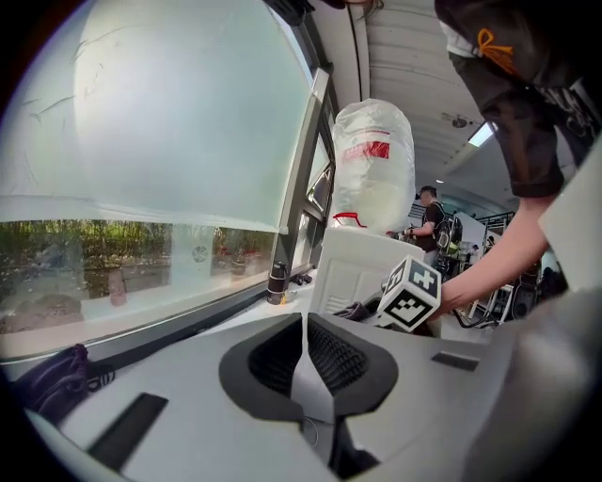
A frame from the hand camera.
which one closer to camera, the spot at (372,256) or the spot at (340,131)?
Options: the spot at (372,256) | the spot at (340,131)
the spot at (372,256)
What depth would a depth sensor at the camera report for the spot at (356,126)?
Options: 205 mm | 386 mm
386 mm
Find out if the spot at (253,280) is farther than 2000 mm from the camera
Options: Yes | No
No
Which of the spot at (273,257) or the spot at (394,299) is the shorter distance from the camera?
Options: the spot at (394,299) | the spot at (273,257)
the spot at (394,299)
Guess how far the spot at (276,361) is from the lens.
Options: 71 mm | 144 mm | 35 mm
71 mm
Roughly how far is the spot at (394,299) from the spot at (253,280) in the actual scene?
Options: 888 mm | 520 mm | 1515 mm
888 mm
